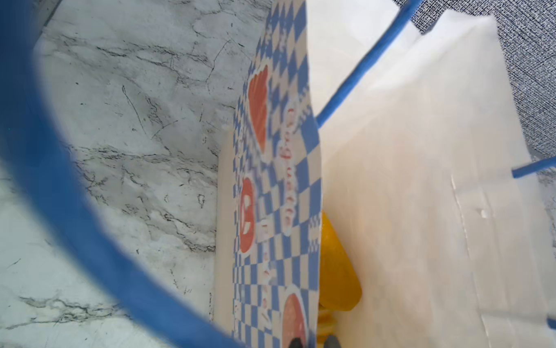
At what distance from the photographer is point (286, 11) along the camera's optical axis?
108 millimetres

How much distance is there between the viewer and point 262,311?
0.403ft

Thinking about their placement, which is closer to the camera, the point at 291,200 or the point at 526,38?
the point at 291,200

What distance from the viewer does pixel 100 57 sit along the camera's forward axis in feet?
1.15

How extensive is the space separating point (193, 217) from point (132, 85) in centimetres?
16.3

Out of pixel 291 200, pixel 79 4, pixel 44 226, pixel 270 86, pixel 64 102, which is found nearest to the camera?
pixel 291 200

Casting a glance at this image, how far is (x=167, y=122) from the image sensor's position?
354 mm

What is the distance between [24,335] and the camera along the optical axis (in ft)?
0.85

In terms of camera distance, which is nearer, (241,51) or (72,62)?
(72,62)

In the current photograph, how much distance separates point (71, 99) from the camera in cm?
32.7

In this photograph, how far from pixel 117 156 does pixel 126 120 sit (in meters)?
0.04

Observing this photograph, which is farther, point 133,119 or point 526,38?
point 526,38

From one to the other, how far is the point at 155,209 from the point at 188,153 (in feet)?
0.24

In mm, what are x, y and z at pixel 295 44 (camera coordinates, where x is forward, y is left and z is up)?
(99, -7, 42)

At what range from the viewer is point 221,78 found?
0.40 metres

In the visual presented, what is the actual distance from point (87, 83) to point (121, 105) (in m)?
0.04

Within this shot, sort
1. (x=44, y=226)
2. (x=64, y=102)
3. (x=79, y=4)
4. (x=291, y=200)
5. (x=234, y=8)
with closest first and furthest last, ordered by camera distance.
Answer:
(x=291, y=200) → (x=44, y=226) → (x=64, y=102) → (x=79, y=4) → (x=234, y=8)

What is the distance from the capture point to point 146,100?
35.3 cm

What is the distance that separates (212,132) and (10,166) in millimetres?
191

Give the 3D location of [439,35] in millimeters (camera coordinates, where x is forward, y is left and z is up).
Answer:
(162, -100, 79)

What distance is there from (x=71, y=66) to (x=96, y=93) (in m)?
0.04

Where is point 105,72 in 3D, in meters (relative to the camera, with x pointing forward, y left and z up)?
(0.347, 0.194, 0.106)

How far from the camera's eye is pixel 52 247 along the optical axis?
28.3 centimetres
